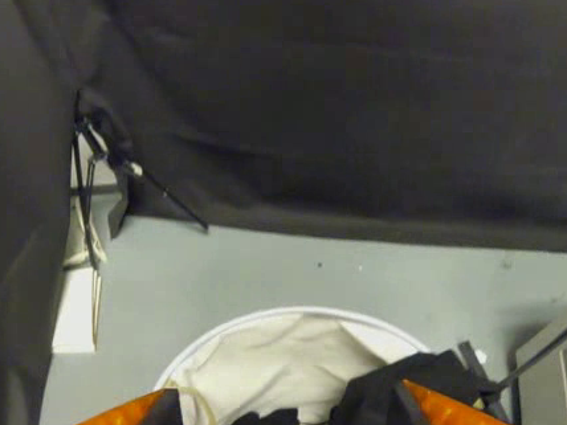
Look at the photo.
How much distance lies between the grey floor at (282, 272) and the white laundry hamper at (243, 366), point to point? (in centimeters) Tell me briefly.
Approximately 60.0 cm.

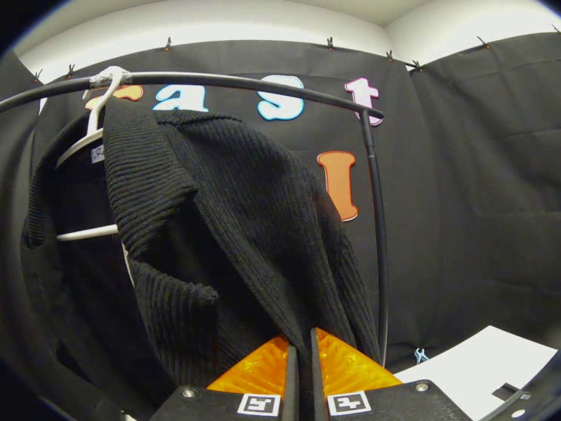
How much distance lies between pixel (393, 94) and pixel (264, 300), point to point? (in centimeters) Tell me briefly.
Approximately 140.8 cm.

